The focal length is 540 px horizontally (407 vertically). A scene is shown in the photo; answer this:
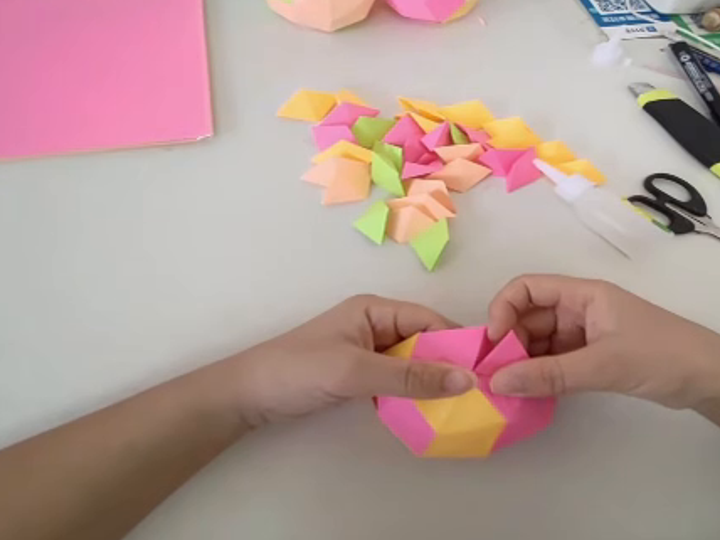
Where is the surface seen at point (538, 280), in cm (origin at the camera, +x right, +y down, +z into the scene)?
(8.9, 0.7, 26.3)

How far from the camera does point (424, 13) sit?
1.286 feet

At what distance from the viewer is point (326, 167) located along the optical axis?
0.36 m

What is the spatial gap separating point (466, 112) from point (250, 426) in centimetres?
29.4

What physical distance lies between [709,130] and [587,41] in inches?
5.95

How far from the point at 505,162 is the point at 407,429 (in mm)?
225

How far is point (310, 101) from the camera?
38.3 centimetres

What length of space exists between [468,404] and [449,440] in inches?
0.98

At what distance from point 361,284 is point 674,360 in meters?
0.18

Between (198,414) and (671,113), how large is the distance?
0.42m

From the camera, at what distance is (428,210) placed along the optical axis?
13.57 inches

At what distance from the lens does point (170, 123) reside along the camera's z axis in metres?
0.40

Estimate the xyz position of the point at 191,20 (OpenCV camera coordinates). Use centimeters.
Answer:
(-13.8, -27.2, 42.6)

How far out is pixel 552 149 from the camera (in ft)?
1.18

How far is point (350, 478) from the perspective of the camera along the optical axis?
0.972ft

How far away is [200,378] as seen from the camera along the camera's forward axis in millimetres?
274

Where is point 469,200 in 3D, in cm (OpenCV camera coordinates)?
(7.6, -6.5, 36.3)

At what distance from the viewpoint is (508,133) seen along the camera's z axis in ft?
1.20
